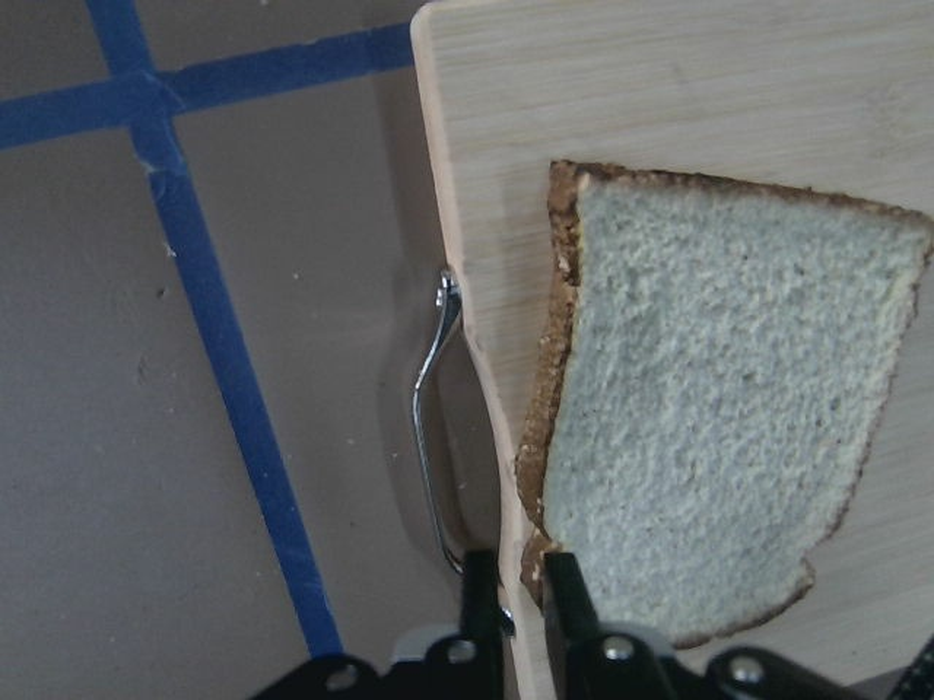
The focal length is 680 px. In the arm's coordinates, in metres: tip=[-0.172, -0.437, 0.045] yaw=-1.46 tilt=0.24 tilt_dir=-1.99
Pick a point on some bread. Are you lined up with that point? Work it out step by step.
Bread: at (731, 317)
Where the gripper would land: (476, 505)
Error right in the image ≈ 0.061 m
Error up in the image ≈ 0.060 m
Image right, in the arm's axes = (cos(yaw), sin(yaw)) = (cos(-1.46), sin(-1.46)) = (0.111, -0.994)
Image up, in the arm's axes = (-sin(yaw), cos(yaw)) = (0.994, 0.111)
Move = error right * image right + error up * image up = 0.061 * (0.111, -0.994) + 0.060 * (0.994, 0.111) = (0.066, -0.054) m
New position = tip + move = (-0.172, -0.437) + (0.066, -0.054) = (-0.106, -0.491) m
Length of the move = sqrt(0.066^2 + (-0.054)^2) = 0.085 m
Lined up (within 0.02 m)? 0.085 >= 0.02, so no
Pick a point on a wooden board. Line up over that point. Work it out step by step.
Wooden board: at (769, 91)
Where the gripper would land: (476, 505)
Error right in the image ≈ 0.076 m
Error up in the image ≈ 0.115 m
Image right, in the arm's axes = (cos(yaw), sin(yaw)) = (cos(-1.46), sin(-1.46)) = (0.111, -0.994)
Image up, in the arm's axes = (-sin(yaw), cos(yaw)) = (0.994, 0.111)
Move = error right * image right + error up * image up = 0.076 * (0.111, -0.994) + 0.115 * (0.994, 0.111) = (0.123, -0.063) m
New position = tip + move = (-0.172, -0.437) + (0.123, -0.063) = (-0.049, -0.500) m
Length of the move = sqrt(0.123^2 + (-0.063)^2) = 0.138 m
Lined up before the move (within 0.02 m)? 0.138 >= 0.02, so no
